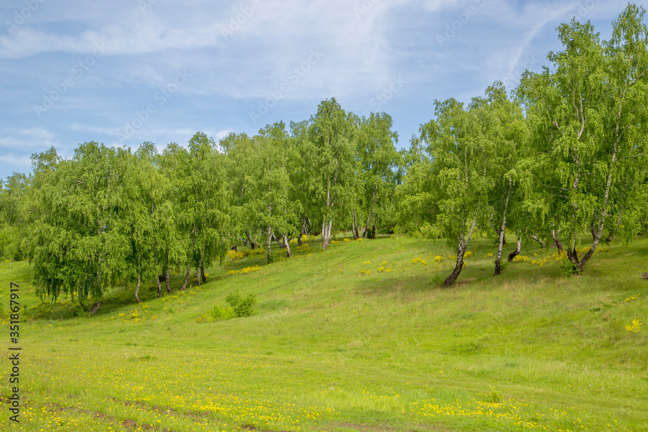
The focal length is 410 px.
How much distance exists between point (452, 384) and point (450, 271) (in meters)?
24.4

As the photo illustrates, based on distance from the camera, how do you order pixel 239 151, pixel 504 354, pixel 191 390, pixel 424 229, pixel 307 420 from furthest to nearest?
1. pixel 239 151
2. pixel 424 229
3. pixel 504 354
4. pixel 191 390
5. pixel 307 420

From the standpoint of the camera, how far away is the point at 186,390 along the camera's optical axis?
49.3ft

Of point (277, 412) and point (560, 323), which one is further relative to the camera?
point (560, 323)

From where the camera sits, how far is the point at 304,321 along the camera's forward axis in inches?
1332

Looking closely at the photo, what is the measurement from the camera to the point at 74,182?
4431cm

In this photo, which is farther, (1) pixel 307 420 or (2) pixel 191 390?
(2) pixel 191 390

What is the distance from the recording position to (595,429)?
12.3 meters

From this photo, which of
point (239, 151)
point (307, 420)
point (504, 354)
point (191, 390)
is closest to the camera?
point (307, 420)

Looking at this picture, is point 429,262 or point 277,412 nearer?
point 277,412

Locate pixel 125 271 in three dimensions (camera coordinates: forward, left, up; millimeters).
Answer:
(45094, 21950, -6087)

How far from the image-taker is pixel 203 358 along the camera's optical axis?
23078 millimetres

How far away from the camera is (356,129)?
69.2 meters

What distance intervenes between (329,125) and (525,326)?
4677 cm

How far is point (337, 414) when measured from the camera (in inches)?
527

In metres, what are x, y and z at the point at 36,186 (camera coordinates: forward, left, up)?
(77.94, 54.89, 5.69)

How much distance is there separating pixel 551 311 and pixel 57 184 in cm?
4939

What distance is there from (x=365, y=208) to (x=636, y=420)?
58.3m

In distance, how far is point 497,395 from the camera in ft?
51.6

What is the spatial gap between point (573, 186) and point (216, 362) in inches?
1097

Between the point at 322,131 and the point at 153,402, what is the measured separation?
186 ft

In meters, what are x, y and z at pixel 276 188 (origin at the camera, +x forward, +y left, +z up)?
(62.66, 7.31, 4.28)

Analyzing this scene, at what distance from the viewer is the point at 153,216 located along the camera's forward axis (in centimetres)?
4809
